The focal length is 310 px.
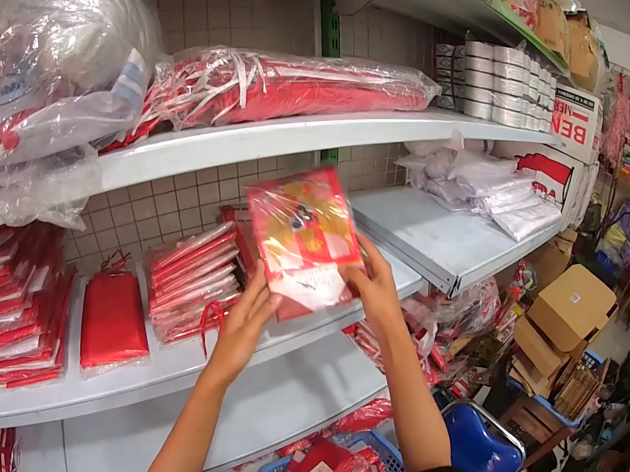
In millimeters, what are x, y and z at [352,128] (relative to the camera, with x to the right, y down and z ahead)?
(46, -125, 349)

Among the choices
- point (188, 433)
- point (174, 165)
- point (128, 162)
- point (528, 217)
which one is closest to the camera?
point (128, 162)

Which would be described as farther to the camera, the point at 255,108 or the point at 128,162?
the point at 255,108

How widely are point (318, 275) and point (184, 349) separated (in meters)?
0.228

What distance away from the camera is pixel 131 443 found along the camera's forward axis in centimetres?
52.8

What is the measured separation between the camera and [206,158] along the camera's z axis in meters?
0.267

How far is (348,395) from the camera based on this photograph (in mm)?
728

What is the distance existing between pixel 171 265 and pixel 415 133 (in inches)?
15.54

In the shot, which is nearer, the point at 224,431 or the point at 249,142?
the point at 249,142

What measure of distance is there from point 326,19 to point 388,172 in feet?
1.676

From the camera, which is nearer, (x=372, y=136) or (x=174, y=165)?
(x=174, y=165)

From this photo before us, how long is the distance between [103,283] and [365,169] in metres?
0.750

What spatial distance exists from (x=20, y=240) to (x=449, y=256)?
0.762 m

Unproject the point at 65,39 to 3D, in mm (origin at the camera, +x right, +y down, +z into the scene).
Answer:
(-155, -135, 123)

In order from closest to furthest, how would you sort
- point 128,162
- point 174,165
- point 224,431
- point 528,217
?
point 128,162 < point 174,165 < point 224,431 < point 528,217

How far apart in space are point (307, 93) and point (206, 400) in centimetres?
37.9

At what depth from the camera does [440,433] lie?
0.334 m

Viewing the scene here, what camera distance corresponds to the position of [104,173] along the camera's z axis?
214mm

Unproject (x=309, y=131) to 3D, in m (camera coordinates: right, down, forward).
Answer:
(-0.004, -0.111, 0.318)

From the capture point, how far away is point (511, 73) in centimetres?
59.4

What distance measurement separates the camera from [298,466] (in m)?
0.723

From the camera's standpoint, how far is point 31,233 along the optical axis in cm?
33.3

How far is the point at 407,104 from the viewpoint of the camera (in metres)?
0.495
